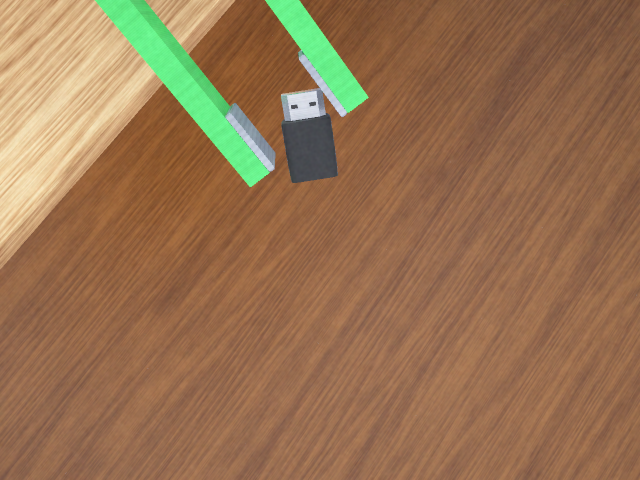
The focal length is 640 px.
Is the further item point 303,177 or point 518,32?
point 518,32

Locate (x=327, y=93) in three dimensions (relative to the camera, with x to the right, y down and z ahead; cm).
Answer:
(0.2, -4.7, 20.4)

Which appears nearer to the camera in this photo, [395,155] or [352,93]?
[352,93]

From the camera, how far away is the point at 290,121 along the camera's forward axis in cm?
21.6

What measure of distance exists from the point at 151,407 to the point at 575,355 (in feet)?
2.536

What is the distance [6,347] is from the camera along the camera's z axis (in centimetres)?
112.1

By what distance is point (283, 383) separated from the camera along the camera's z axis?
44.83 inches

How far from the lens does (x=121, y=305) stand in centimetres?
114.8

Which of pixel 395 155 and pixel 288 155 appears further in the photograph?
pixel 395 155

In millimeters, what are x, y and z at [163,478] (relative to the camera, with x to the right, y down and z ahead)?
(-268, 408, 1095)

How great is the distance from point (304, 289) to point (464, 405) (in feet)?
1.167

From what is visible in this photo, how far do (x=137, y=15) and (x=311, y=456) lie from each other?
40.42 inches

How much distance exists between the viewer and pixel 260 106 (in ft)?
4.066

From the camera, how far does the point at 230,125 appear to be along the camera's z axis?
20.6 cm

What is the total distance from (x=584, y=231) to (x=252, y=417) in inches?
28.19

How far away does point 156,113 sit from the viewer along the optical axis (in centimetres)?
122.3

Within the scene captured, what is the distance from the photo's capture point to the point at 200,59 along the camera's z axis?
1.251 meters

